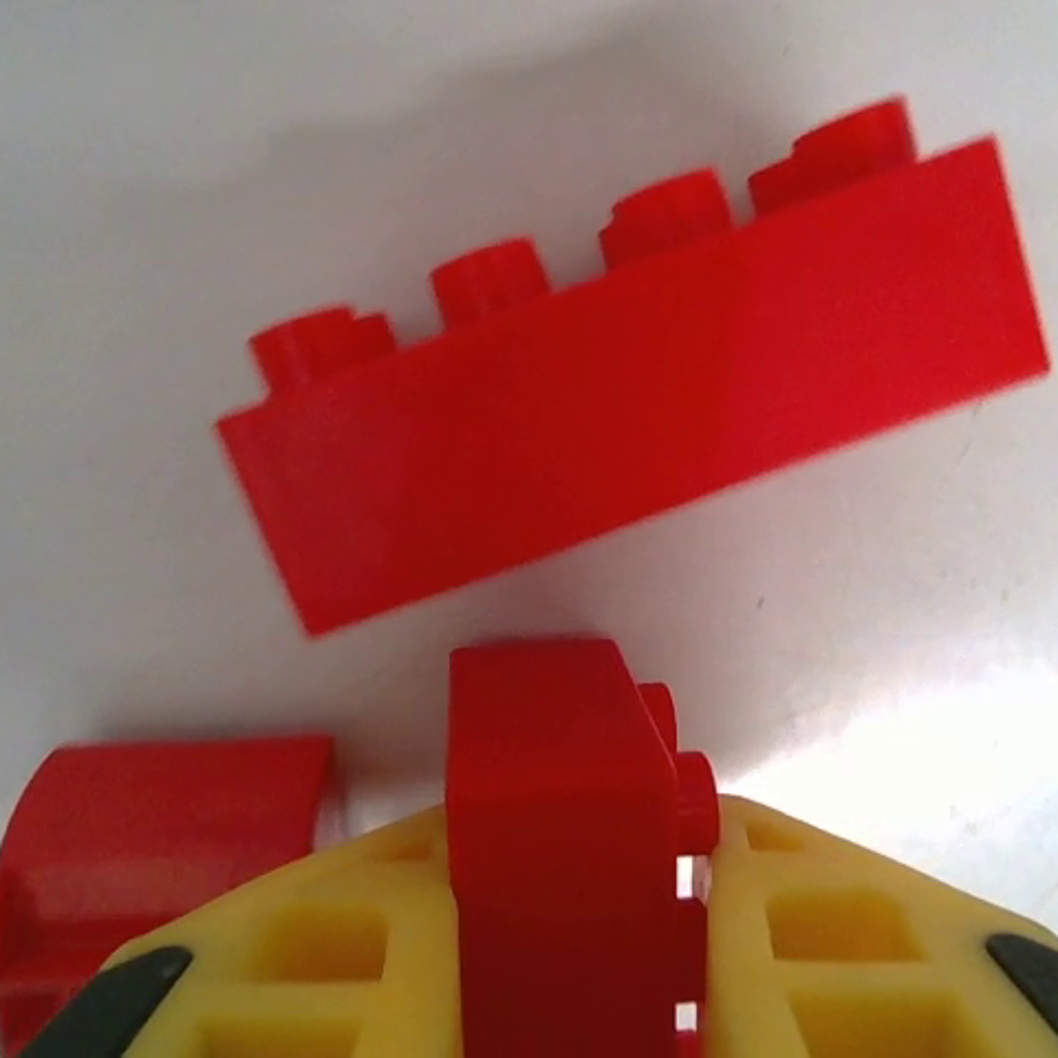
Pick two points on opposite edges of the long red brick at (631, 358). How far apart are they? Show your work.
Physical size: about 6.4 cm
Edge pixels: (248, 498), (1014, 219)
Size in pixels = sqrt((1014 - 248)^2 + (498 - 219)^2) = 815 px
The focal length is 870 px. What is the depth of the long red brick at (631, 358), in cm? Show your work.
Distance = focal length * physical size / size in pixels = 870 * 6.4 / 815 = 6.8 cm
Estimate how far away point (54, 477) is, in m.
0.10
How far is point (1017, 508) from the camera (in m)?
0.10
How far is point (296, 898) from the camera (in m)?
0.07
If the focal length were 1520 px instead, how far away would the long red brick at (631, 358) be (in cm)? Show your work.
Distance = focal length * physical size / size in pixels = 1520 * 6.4 / 815 = 11.9 cm
